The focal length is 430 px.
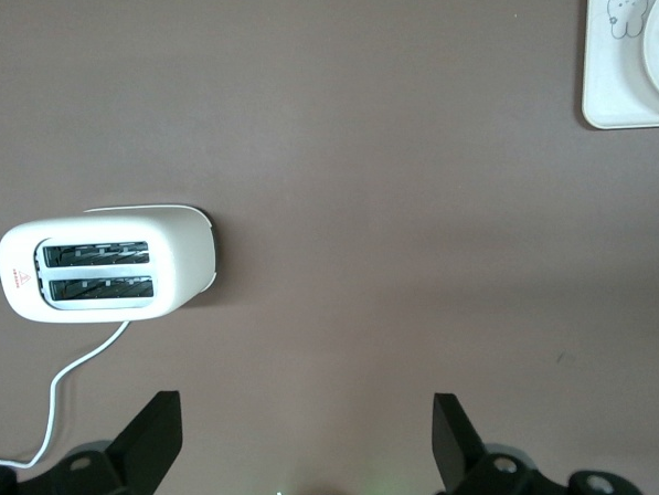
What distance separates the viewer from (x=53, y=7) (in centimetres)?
61.7

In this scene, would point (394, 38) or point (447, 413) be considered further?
point (394, 38)

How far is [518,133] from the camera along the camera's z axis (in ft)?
2.029

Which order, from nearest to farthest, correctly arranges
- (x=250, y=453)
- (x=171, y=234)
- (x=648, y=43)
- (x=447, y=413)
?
(x=447, y=413) → (x=171, y=234) → (x=648, y=43) → (x=250, y=453)

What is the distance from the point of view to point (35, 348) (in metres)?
0.702

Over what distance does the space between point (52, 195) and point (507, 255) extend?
70.4 centimetres

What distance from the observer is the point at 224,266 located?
0.667m

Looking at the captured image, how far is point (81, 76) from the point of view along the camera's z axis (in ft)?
2.068

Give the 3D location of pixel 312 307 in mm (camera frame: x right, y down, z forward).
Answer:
(-26, 95, 671)

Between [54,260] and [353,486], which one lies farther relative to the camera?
[353,486]

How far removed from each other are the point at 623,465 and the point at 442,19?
2.506 ft

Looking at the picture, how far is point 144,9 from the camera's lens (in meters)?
0.612

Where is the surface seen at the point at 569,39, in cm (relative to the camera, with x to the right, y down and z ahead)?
(33.5, -29.1, 59.6)

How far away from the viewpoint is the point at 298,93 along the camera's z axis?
0.622 m

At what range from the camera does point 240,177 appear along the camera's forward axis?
25.36 inches

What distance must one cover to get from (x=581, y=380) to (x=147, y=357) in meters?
0.704

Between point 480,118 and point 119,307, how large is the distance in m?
0.550

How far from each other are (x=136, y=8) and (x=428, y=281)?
58.1 cm

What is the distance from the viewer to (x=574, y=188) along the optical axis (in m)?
0.627

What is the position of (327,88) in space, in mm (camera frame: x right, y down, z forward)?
(-3, -228, 619)

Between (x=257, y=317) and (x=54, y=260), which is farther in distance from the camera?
(x=257, y=317)

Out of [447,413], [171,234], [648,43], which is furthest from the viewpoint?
[648,43]

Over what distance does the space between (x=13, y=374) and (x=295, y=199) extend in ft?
1.833
